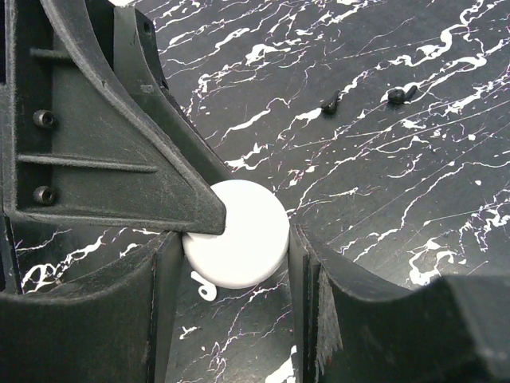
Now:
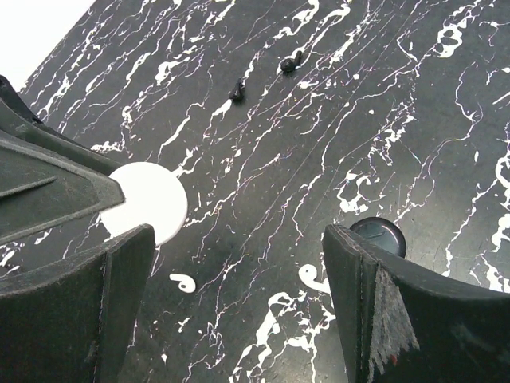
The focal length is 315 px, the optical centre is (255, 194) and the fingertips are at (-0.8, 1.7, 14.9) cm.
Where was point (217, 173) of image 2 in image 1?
[280, 181]
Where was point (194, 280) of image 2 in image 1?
[217, 289]
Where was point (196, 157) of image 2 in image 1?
[263, 155]
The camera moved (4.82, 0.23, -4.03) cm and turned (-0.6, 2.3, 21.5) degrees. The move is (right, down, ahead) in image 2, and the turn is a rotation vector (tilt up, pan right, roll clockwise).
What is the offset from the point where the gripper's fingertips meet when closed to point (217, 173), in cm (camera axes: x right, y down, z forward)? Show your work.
Same point in image 1: (280, 181)
Lens distortion: small
Corrected for the turn = (280, 181) rotated by (0.6, -2.3, -21.5) degrees = (261, 172)
Parallax in x = 261 - 217 = 44 px
Pixels from centre = 261 - 255 = 6 px
Depth = (focal length · move right - pixels from centre · move ahead) / parallax = (315 · 4.82 - 6 · (-4.03)) / 44 = (1518.3 - (-24.18)) / 44 = 1542.48 / 44 = 35.1 cm
Right of the camera = (x - centre x) · depth / focal length = (217 - 255) · 35.1 / 315 = -4.2 cm
Down from the camera = (y - centre y) · depth / focal length = (173 - 194) · 35.1 / 315 = -2.3 cm
Offset = (right, down, depth) - fingertips = (-4.2, -2.3, 35.1) - (-0.8, 1.7, 14.9) = (-3.4, -4.0, 20.2) cm
Would closing now pinch that exact spot? no
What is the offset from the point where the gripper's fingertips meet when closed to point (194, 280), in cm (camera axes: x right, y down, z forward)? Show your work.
Same point in image 1: (217, 289)
Lens distortion: small
Corrected for the turn = (217, 289) rotated by (0.6, -2.3, -21.5) degrees = (242, 295)
Parallax in x = 242 - 194 = 48 px
Pixels from centre = 242 - 255 = -13 px
Depth = (focal length · move right - pixels from centre · move ahead) / parallax = (315 · 4.82 - (-13) · (-4.03)) / 48 = (1518.3 - 52.39) / 48 = 1465.91 / 48 = 30.5 cm
Right of the camera = (x - centre x) · depth / focal length = (194 - 255) · 30.5 / 315 = -5.9 cm
Down from the camera = (y - centre y) · depth / focal length = (280 - 194) · 30.5 / 315 = 8.3 cm
Offset = (right, down, depth) - fingertips = (-5.9, 8.3, 30.5) - (-0.8, 1.7, 14.9) = (-5.1, 6.6, 15.6) cm
Would closing now pinch that exact spot? no
